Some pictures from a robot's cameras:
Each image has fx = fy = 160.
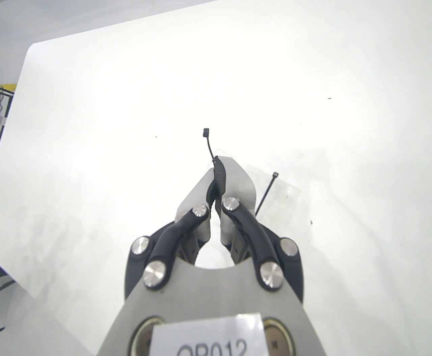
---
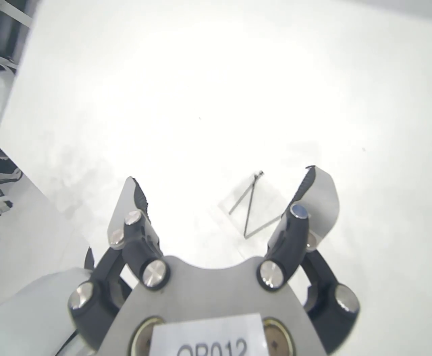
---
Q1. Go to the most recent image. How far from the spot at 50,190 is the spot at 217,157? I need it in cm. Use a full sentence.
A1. The Euclidean distance from the spot at 217,157 to the spot at 50,190 measures 44.7 centimeters.

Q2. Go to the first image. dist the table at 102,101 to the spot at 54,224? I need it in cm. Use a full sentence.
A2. From the table at 102,101 to the spot at 54,224 it is 27.1 centimeters.

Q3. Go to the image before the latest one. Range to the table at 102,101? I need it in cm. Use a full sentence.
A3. The image puts the table at 102,101 at a depth of 29.3 centimeters.

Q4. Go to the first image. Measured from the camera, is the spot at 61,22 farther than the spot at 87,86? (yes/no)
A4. yes

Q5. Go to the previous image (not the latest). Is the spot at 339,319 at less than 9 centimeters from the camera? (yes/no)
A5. no

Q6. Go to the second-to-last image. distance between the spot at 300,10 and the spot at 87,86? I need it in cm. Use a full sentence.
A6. The distance from the spot at 300,10 to the spot at 87,86 is 39.3 centimeters.

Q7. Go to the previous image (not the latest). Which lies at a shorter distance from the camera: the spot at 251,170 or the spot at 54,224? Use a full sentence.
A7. Of the two, the spot at 251,170 and the spot at 54,224, the one nearest the camera is the spot at 251,170.

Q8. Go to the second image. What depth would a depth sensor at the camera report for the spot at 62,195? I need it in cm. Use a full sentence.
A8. The depth at the spot at 62,195 is 36.1 centimeters.

